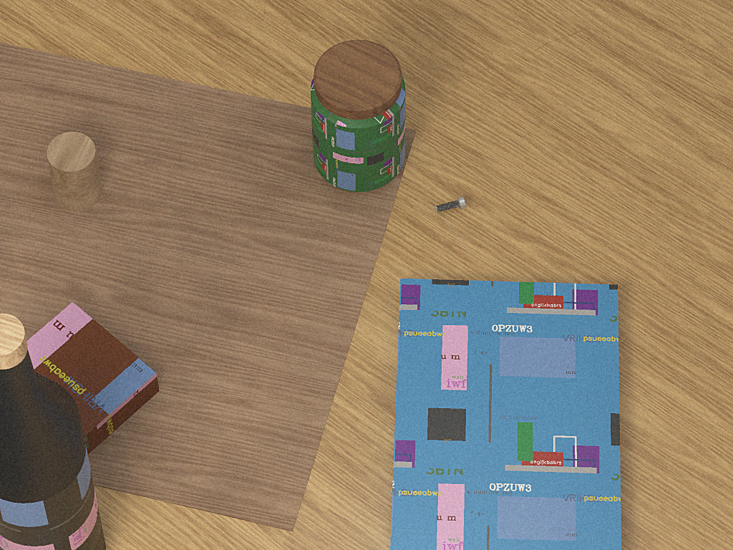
Query: What's the distance to the cylinder near column 74, row 171 from the camera position? Round it.
Result: About 7 feet
Query: Guess how far the bolt near column 452, row 205 is from the lens. Round it.
Result: About 7 feet
Query: Determine whether the jar near column 358, row 116 is positioned at a distance of less than 9 feet from the camera. (Y/N)
Result: Y
Query: How far does the camera sit from the box near column 92, row 372? Round it.
Result: About 6 feet
Query: What is the distance between the camera and point column 96, row 516? Round it.
Result: About 6 feet
